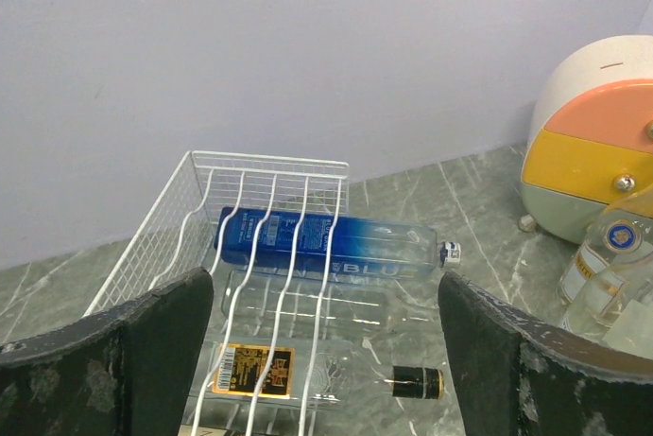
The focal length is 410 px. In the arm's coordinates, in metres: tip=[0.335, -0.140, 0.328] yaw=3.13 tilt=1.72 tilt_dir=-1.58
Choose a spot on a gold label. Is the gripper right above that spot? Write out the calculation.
Gold label: at (243, 361)
Where the gripper would land: below the picture
Offset right in the picture ≈ -0.082 m
Offset up in the picture ≈ 0.100 m
Picture right, in the arm's axes = (cos(yaw), sin(yaw)) = (cos(3.13), sin(3.13)) = (-1.000, 0.012)
Picture up, in the arm's axes = (-sin(yaw), cos(yaw)) = (-0.012, -1.000)
Move = offset right × picture right + offset up × picture up = -0.082 × (-1.000, 0.012) + 0.100 × (-0.012, -1.000) = (0.081, -0.101) m
New position = tip + move = (0.335, -0.140) + (0.081, -0.101) = (0.416, -0.241) m
Distance to move = √(0.081² + (-0.101)²) = 0.129 m
Lined up (within 0.02 m)? 0.129 ≥ 0.02, so no
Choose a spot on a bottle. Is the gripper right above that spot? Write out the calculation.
Bottle: at (638, 219)
Where the gripper would land: below the picture
Offset right in the picture ≈ 0.310 m
Offset up in the picture ≈ 0.215 m
Picture right, in the arm's axes = (cos(yaw), sin(yaw)) = (cos(3.13), sin(3.13)) = (-1.000, 0.012)
Picture up, in the arm's axes = (-sin(yaw), cos(yaw)) = (-0.012, -1.000)
Move = offset right × picture right + offset up × picture up = 0.310 × (-1.000, 0.012) + 0.215 × (-0.012, -1.000) = (-0.313, -0.211) m
New position = tip + move = (0.335, -0.140) + (-0.313, -0.211) = (0.022, -0.351) m
Distance to move = √((-0.313)² + (-0.211)²) = 0.377 m
Lined up (within 0.02 m)? 0.377 ≥ 0.02, so no
